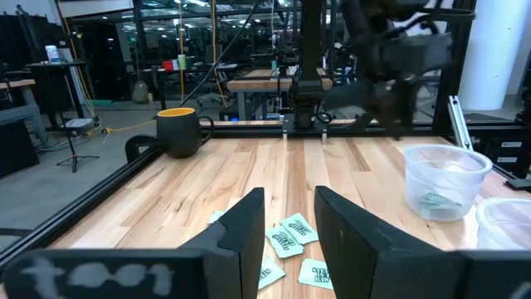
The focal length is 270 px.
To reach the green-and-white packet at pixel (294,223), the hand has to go right.
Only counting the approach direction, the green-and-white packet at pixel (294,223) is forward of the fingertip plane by 23 cm.
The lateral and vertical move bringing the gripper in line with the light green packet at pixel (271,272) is 1 cm left and 18 cm down.
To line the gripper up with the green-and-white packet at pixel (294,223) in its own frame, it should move 3 cm right and 17 cm down.
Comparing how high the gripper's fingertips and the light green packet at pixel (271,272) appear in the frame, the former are higher.
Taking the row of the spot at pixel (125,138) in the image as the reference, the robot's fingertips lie below it.
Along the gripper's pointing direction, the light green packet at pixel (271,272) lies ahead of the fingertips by 14 cm.
